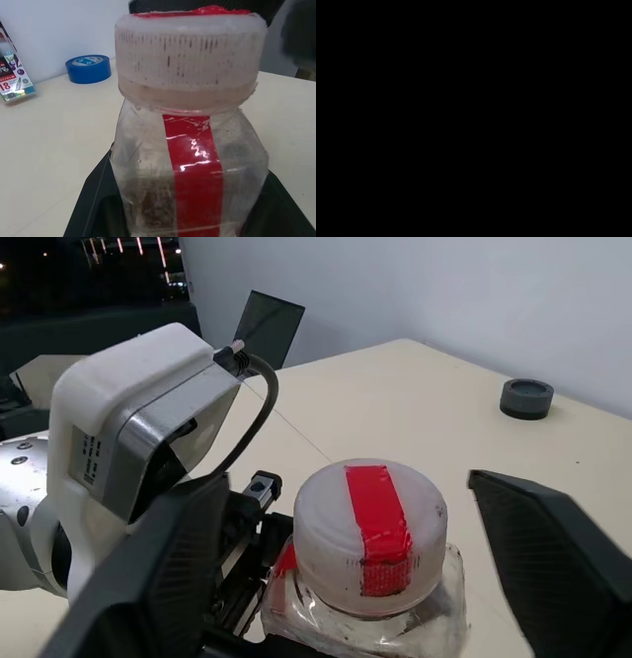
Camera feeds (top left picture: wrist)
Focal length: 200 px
The camera depth at the spot at pixel x=45, y=220 is 20.8 cm.
The Euclidean distance from the spot at pixel x=98, y=180 to the spot at pixel x=31, y=85 measures 46.1 cm.
In this photo, of the spot at pixel x=98, y=180 and the spot at pixel x=31, y=85, the more distant one is the spot at pixel x=31, y=85.
